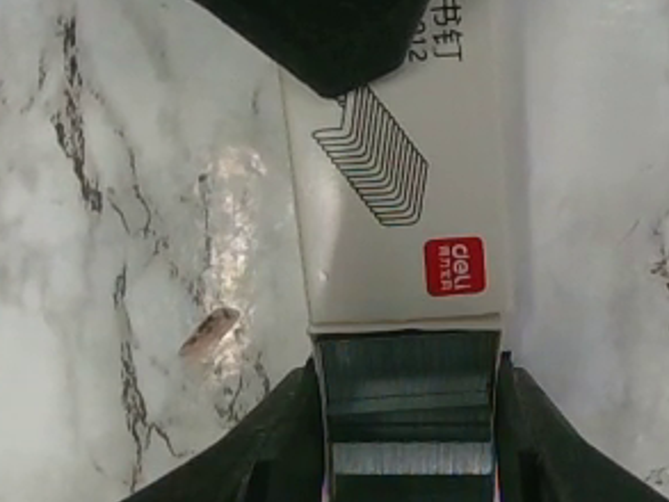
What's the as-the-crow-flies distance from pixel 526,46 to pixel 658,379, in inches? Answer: approximately 2.3 in
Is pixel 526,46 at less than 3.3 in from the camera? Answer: no
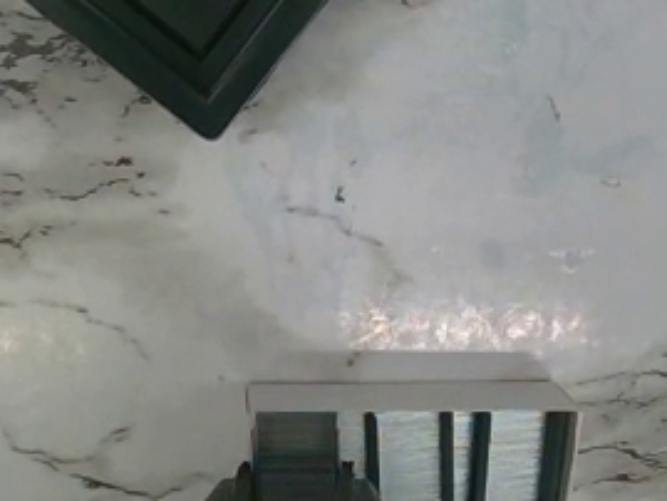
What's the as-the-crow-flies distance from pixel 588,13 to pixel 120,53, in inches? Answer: approximately 2.9 in
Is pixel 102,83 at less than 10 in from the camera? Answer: yes
